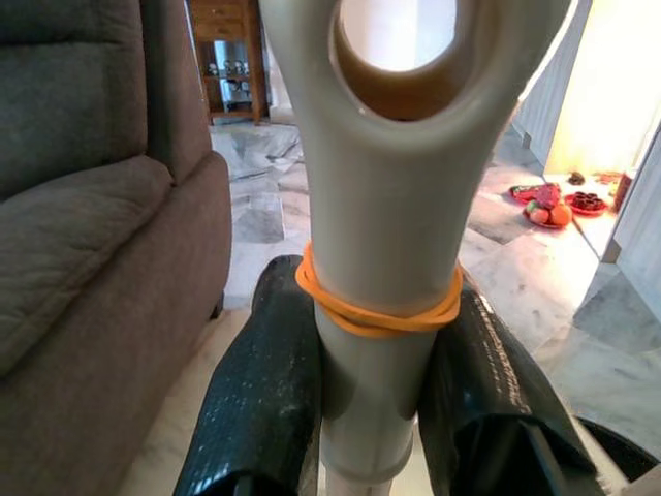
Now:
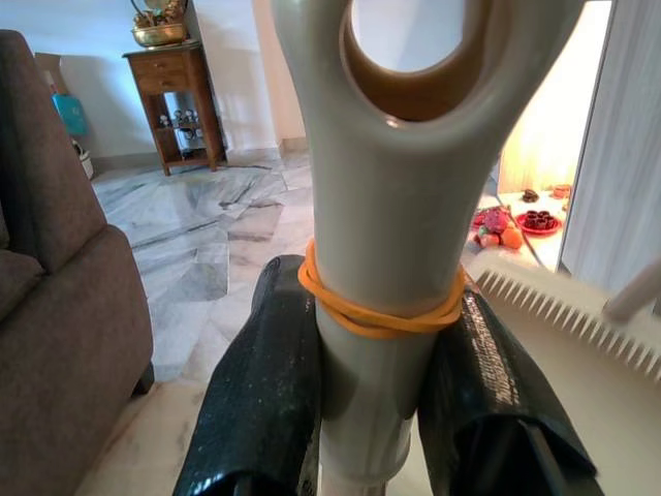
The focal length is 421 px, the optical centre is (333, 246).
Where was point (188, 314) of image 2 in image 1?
[250, 253]
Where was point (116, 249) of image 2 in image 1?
[219, 174]
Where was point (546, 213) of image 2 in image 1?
[595, 195]
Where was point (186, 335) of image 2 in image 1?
[251, 270]
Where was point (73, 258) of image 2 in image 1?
[192, 175]
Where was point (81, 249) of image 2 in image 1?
[197, 168]
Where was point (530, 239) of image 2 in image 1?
[577, 218]
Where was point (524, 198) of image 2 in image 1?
[570, 181]
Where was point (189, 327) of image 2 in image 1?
[253, 263]
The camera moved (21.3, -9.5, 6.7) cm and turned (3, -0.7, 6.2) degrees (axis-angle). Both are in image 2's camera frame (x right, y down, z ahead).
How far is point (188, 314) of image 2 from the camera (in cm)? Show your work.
Same point in image 1: (250, 253)
Lens distortion: small
With the camera's turn undone = (250, 253) rotated by (-3, 0.7, -6.2) degrees = (258, 284)
Shift in x = 258 - 188 = 70 px
Pixels from centre = 258 - 333 = -75 px
Depth = (focal length × move right - pixels from centre × move ahead) / shift = (421 × 21.3 - (-75) × 6.7) / 70 = (8967.3 - (-502.5)) / 70 = 9469.8 / 70 = 135.3 cm
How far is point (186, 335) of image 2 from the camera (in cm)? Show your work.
Same point in image 1: (251, 270)
Lens distortion: small
With the camera's turn undone = (251, 270) rotated by (-3, 0.7, -6.2) degrees = (260, 301)
Shift in x = 260 - 186 = 74 px
Pixels from centre = 260 - 333 = -73 px
Depth = (focal length × move right - pixels from centre × move ahead) / shift = (421 × 21.3 - (-73) × 6.7) / 74 = (8967.3 - (-489.1)) / 74 = 9456.4 / 74 = 127.8 cm
